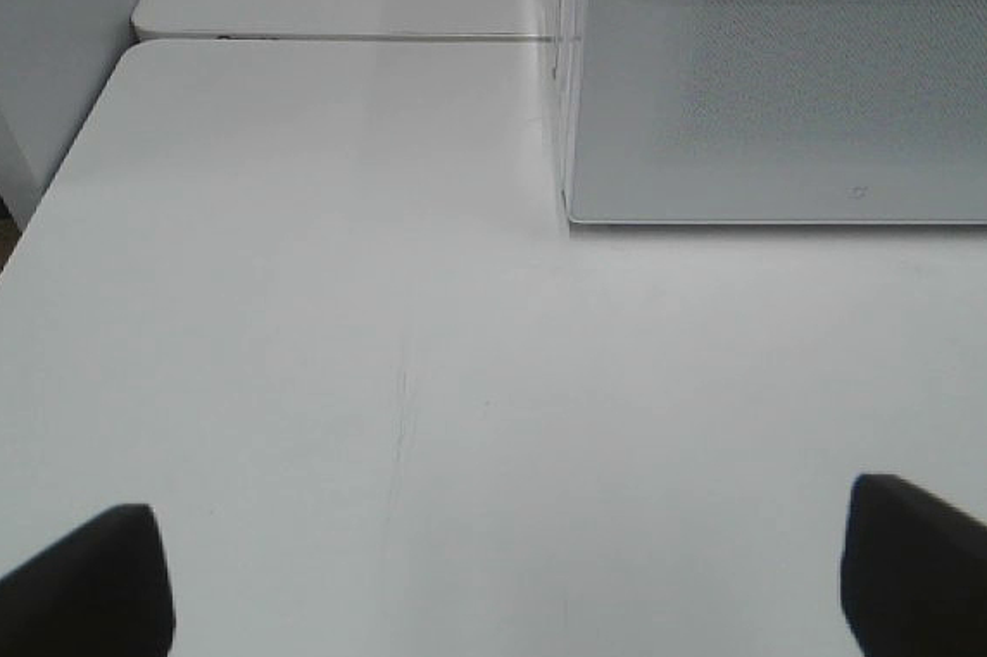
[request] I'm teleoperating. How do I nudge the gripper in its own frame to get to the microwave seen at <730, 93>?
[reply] 12.2 cm to the right / 3.4 cm up / 36.8 cm forward
